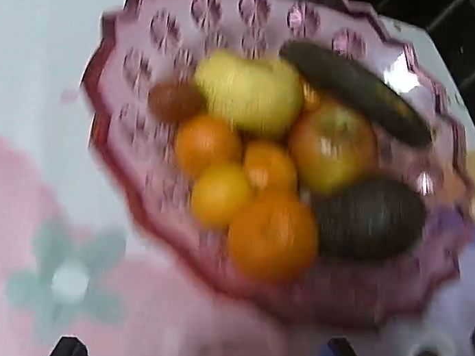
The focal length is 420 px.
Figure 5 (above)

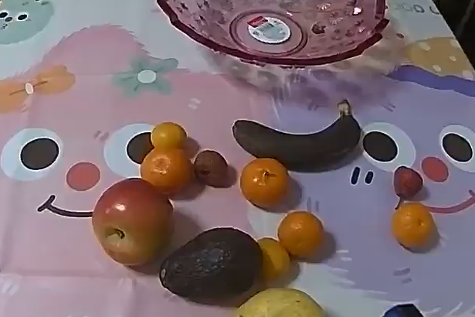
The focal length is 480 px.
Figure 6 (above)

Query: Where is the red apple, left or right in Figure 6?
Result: left
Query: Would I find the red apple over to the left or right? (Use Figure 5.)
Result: right
